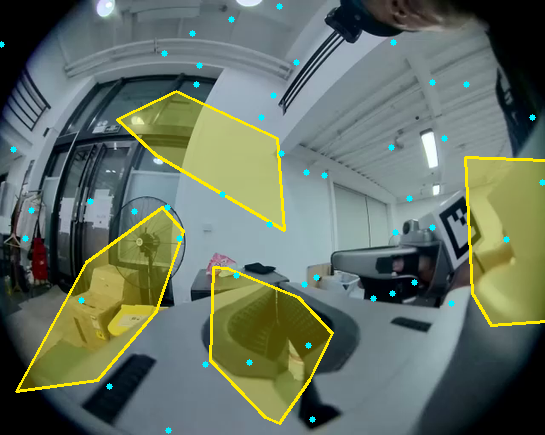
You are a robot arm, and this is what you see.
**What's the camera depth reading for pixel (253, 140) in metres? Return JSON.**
{"answer_m": 1.68}

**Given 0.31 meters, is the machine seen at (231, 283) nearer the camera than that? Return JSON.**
{"answer": false}

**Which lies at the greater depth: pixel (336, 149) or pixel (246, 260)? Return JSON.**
{"answer": "pixel (336, 149)"}

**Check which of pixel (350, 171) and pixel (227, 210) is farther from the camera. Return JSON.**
{"answer": "pixel (350, 171)"}

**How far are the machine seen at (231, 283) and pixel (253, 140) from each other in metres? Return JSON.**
{"answer_m": 1.79}

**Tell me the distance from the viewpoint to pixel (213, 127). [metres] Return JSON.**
{"answer_m": 1.46}

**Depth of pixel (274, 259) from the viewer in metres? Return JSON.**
{"answer_m": 1.58}

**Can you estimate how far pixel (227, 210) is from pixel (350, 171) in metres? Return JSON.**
{"answer_m": 2.66}

